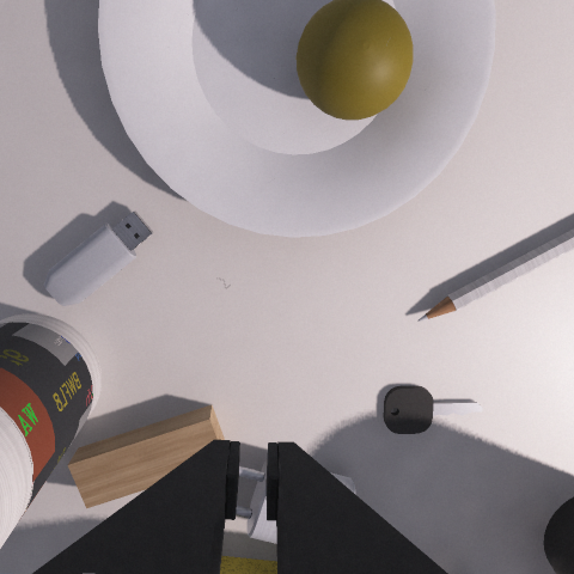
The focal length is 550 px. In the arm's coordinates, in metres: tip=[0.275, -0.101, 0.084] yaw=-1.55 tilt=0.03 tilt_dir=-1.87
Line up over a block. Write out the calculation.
Block: pixel (140, 456)
Where the gripper would land: (250, 322)
Offset right in the image ≈ -0.045 m
Offset up in the image ≈ -0.057 m
Image right, in the arm's axes = (cos(yaw), sin(yaw)) = (cos(-1.55), sin(-1.55)) = (0.021, -1.000)
Image up, in the arm's axes = (-sin(yaw), cos(yaw)) = (1.000, 0.021)
Move = offset right * image right + offset up * image up = -0.045 * (0.021, -1.000) + (-0.057) * (1.000, 0.021) = (-0.058, 0.044) m
New position = tip + move = (0.275, -0.101) + (-0.058, 0.044) = (0.217, -0.057) m
Length of the move = sqrt((-0.058)^2 + 0.044^2) = 0.073 m
Lined up to begin with (within 0.02 m)? 0.073 >= 0.02, so no
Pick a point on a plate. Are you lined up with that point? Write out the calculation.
Plate: pixel (258, 120)
Where the gripper would land: (250, 322)
Offset right in the image ≈ 0.001 m
Offset up in the image ≈ 0.087 m
Image right, in the arm's axes = (cos(yaw), sin(yaw)) = (cos(-1.55), sin(-1.55)) = (0.021, -1.000)
Image up, in the arm's axes = (-sin(yaw), cos(yaw)) = (1.000, 0.021)
Move = offset right * image right + offset up * image up = 0.001 * (0.021, -1.000) + 0.087 * (1.000, 0.021) = (0.087, 0.001) m
New position = tip + move = (0.275, -0.101) + (0.087, 0.001) = (0.362, -0.100) m
Length of the move = sqrt(0.087^2 + 0.001^2) = 0.087 m
Lined up (within 0.02 m)? 0.087 >= 0.02, so no
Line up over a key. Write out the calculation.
Key: pixel (419, 409)
Where the gripper would land: (250, 322)
Offset right in the image ≈ 0.080 m
Offset up in the image ≈ -0.039 m
Image right, in the arm's axes = (cos(yaw), sin(yaw)) = (cos(-1.55), sin(-1.55)) = (0.021, -1.000)
Image up, in the arm's axes = (-sin(yaw), cos(yaw)) = (1.000, 0.021)
Move = offset right * image right + offset up * image up = 0.080 * (0.021, -1.000) + (-0.039) * (1.000, 0.021) = (-0.037, -0.081) m
New position = tip + move = (0.275, -0.101) + (-0.037, -0.081) = (0.238, -0.182) m
Length of the move = sqrt((-0.037)^2 + (-0.081)^2) = 0.089 m
Lined up to begin with (within 0.02 m)? 0.089 >= 0.02, so no
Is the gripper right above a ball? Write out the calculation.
Ball: pixel (354, 57)
Where the gripper would land: (250, 322)
Offset right in the image ≈ 0.031 m
Offset up in the image ≈ 0.104 m
Image right, in the arm's axes = (cos(yaw), sin(yaw)) = (cos(-1.55), sin(-1.55)) = (0.021, -1.000)
Image up, in the arm's axes = (-sin(yaw), cos(yaw)) = (1.000, 0.021)
Move = offset right * image right + offset up * image up = 0.031 * (0.021, -1.000) + 0.104 * (1.000, 0.021) = (0.105, -0.029) m
New position = tip + move = (0.275, -0.101) + (0.105, -0.029) = (0.380, -0.130) m
Length of the move = sqrt(0.105^2 + (-0.029)^2) = 0.109 m
Lined up (within 0.02 m)? 0.109 >= 0.02, so no
